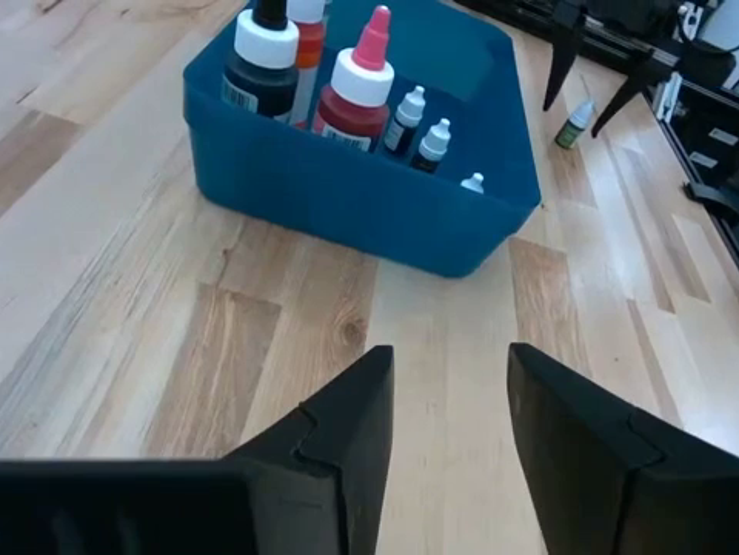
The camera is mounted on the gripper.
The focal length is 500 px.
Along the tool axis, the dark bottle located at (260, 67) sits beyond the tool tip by 14.9 centimetres.
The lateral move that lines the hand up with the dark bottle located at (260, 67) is 7.9 centimetres left.
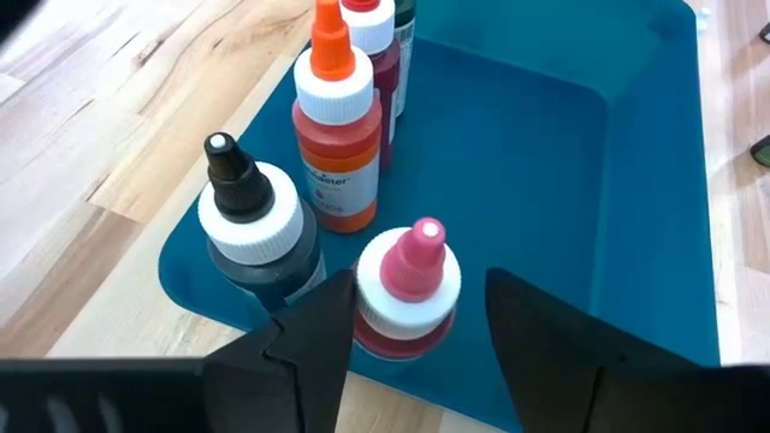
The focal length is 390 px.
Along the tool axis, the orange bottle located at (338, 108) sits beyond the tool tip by 4.1 centimetres.
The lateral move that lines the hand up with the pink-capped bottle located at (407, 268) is 0.6 centimetres left.
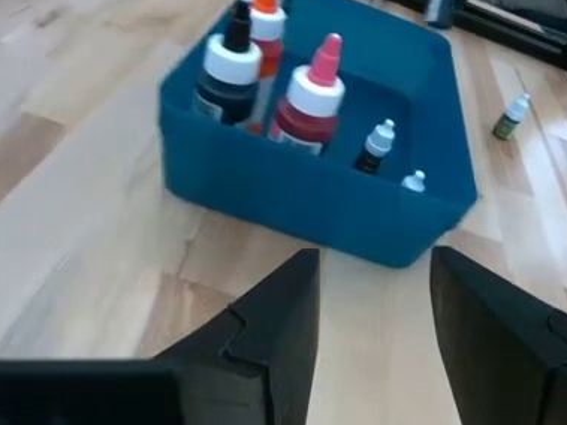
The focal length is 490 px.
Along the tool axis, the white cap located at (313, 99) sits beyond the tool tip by 15.2 centimetres.
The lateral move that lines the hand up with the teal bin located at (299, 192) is 3.1 centimetres left.
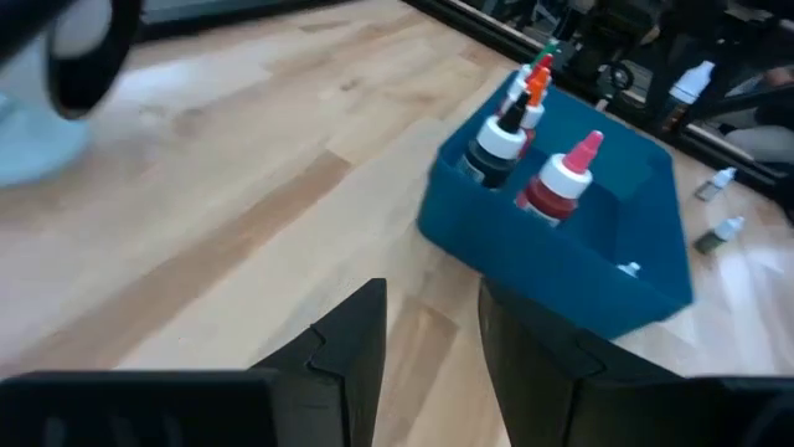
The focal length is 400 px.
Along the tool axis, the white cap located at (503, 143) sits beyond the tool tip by 15.7 centimetres.
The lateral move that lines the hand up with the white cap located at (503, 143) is 5.4 centimetres right.
